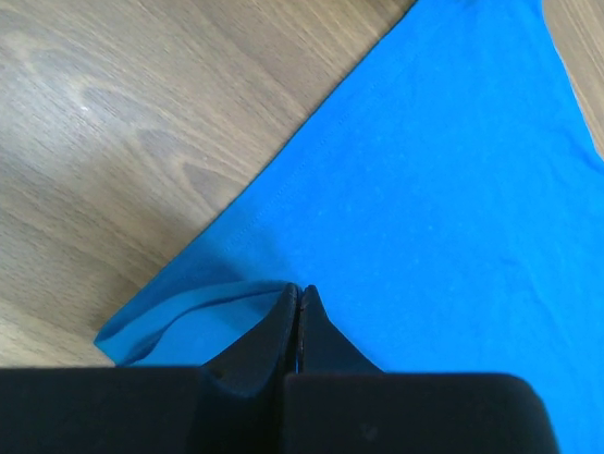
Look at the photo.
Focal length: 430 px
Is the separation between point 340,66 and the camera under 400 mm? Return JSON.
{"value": true}
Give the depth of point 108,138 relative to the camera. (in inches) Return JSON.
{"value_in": 7.3}
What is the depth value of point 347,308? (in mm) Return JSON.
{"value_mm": 244}
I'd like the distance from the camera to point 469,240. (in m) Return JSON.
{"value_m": 0.278}
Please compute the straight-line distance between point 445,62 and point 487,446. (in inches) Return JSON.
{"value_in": 10.4}
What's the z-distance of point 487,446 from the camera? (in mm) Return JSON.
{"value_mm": 28}
